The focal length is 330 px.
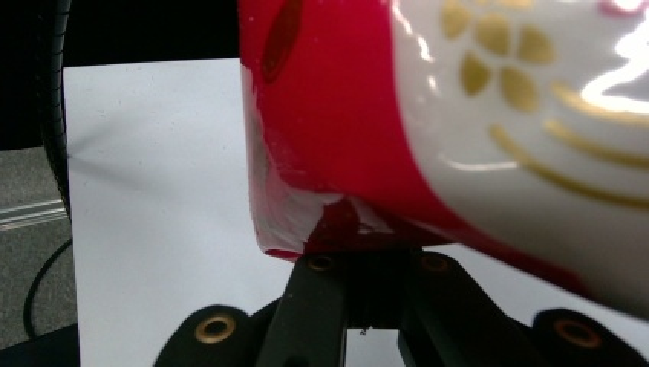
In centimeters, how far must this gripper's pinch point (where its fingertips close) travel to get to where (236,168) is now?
15.8

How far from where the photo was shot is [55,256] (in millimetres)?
923

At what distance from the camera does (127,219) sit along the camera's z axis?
20.1 centimetres

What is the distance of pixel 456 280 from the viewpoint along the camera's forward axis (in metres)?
0.07

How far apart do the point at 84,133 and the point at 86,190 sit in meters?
0.07

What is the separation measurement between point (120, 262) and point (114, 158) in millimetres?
96

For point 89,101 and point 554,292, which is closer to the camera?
point 554,292

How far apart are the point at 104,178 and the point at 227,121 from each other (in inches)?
4.29

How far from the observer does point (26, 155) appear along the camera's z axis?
3.890 feet

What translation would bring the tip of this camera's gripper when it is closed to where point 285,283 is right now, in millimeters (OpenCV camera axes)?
(-30, 49, 70)

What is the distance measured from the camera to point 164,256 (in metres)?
0.19

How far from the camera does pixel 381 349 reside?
16.2 cm

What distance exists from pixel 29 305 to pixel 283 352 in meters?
1.09

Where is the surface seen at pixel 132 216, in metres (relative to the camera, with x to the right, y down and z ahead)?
(-0.118, 0.020, 0.204)

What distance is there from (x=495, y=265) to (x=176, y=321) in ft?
0.62

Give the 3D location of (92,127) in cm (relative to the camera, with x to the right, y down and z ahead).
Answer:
(-18.4, -4.4, 26.2)

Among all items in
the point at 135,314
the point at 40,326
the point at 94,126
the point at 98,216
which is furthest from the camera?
the point at 40,326

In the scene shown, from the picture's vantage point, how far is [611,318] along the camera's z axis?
7.62 inches

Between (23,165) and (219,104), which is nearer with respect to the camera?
(219,104)

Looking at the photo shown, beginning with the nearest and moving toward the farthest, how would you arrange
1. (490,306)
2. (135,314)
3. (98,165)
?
(490,306) → (135,314) → (98,165)

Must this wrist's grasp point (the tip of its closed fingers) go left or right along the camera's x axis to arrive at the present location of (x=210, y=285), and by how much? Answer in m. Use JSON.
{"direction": "left", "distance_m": 0.069}

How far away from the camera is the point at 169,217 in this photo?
8.17 inches

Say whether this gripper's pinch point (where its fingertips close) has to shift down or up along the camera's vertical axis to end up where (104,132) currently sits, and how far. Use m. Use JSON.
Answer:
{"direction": "up", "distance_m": 0.047}

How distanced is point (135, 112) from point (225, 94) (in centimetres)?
8.4

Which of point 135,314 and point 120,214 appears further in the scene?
point 120,214

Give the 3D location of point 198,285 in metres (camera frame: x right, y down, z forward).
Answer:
(-0.066, 0.054, 0.175)

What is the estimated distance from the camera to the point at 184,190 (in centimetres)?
22.7
